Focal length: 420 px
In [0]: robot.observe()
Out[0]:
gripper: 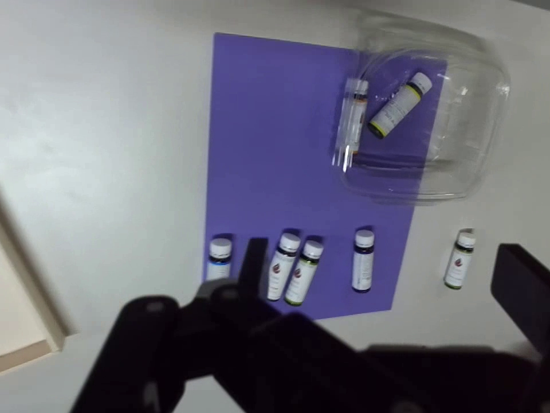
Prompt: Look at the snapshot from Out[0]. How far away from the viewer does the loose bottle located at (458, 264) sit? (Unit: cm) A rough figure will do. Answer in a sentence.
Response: I'd say 57 cm.

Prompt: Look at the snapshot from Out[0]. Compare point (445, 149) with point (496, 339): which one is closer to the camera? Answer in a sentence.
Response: It looks like point (445, 149) is nearer.

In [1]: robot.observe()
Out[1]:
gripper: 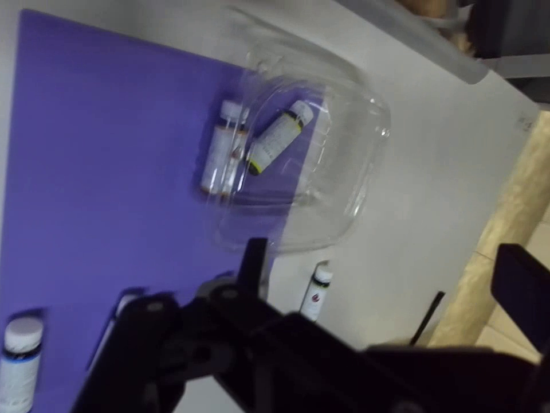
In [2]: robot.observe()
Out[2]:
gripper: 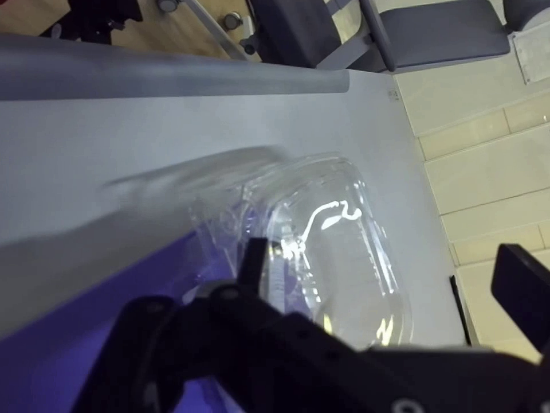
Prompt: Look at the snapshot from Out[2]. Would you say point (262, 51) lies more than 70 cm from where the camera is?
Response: yes

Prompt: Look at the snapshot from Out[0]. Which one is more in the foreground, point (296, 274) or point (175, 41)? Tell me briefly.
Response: Closer: point (175, 41)

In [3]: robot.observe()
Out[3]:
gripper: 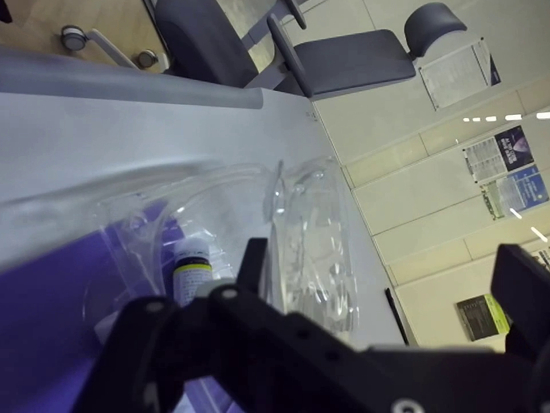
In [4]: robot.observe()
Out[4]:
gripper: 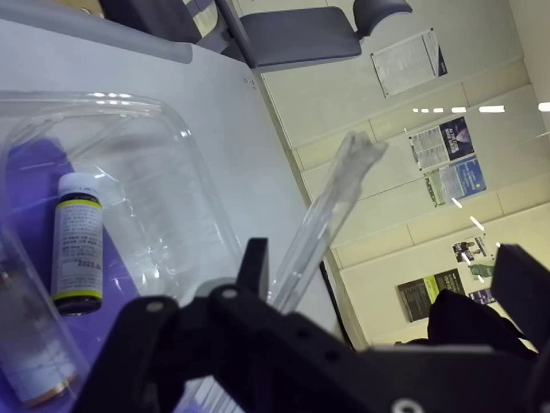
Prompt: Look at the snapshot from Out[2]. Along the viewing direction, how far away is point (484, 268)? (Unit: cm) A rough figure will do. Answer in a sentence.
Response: The depth is 455 cm.

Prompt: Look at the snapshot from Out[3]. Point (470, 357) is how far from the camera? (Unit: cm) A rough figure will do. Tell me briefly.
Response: Approximately 9 cm.

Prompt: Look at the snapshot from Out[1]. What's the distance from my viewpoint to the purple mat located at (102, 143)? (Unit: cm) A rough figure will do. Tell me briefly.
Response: 31 cm from the camera.

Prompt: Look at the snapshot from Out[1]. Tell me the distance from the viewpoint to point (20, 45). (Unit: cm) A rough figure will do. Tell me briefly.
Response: 25 cm or so.

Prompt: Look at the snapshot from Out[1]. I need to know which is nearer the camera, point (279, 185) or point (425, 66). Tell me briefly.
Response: Going with point (279, 185).

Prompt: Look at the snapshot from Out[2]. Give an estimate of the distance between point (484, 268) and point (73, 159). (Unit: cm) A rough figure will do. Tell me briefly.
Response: About 504 cm.

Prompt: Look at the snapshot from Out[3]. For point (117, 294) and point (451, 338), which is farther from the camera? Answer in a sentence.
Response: I think point (451, 338).

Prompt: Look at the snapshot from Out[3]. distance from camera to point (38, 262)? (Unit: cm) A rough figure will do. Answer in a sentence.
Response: It's about 20 cm away.

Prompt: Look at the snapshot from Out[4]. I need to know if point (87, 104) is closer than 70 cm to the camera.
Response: yes

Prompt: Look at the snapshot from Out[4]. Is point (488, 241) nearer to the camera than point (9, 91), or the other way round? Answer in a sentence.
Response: That's point (9, 91).

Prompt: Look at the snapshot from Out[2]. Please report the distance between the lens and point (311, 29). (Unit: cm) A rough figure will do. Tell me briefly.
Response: About 146 cm from the camera.

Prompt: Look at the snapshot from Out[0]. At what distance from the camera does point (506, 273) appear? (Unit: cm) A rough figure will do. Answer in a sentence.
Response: The depth is 15 cm.

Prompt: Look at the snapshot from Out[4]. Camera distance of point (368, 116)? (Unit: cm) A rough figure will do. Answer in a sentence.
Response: Its depth is about 466 cm.

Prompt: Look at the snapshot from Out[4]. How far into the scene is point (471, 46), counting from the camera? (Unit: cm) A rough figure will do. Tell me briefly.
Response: 438 cm from the camera.

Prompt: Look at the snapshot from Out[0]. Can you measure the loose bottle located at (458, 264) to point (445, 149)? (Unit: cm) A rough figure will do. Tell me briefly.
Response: Roughly 17 cm in a straight line.

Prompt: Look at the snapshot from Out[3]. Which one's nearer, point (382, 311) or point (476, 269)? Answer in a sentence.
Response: Point (382, 311) is closer to the camera.

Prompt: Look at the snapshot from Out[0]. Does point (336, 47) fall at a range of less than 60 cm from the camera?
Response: yes

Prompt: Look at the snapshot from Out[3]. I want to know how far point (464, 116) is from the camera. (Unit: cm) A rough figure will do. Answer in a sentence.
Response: That's 441 cm.

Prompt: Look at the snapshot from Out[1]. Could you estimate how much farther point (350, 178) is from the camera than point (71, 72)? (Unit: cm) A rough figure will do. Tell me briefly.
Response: Around 24 cm deeper.

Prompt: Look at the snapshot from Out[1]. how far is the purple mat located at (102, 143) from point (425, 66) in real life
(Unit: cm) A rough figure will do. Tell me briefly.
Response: 40 cm or so.

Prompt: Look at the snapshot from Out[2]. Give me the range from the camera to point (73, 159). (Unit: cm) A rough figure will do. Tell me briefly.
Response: 20 cm or so.

